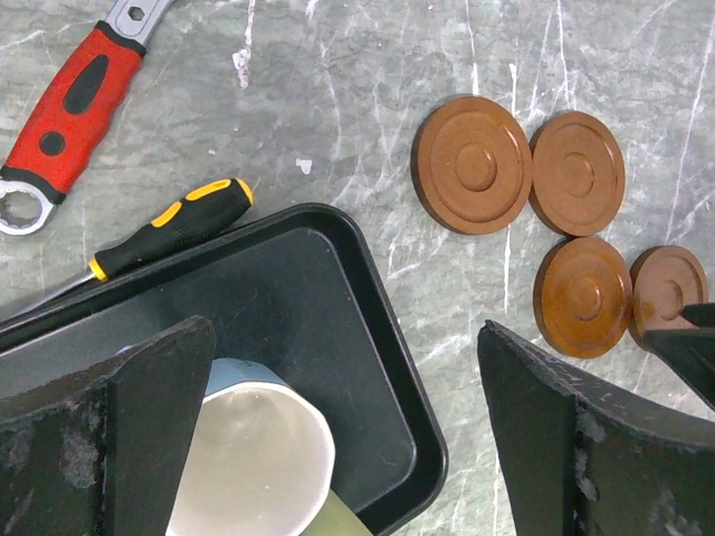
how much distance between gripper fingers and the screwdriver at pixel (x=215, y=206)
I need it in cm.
17.7 centimetres
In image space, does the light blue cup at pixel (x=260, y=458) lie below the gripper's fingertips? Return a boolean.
true
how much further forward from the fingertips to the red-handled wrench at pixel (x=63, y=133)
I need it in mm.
152 millimetres
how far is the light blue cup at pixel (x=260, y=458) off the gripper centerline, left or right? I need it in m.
left: 0.054 metres
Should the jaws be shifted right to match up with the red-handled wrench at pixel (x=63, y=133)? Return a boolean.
false
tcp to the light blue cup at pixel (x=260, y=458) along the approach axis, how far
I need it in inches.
0.5 inches
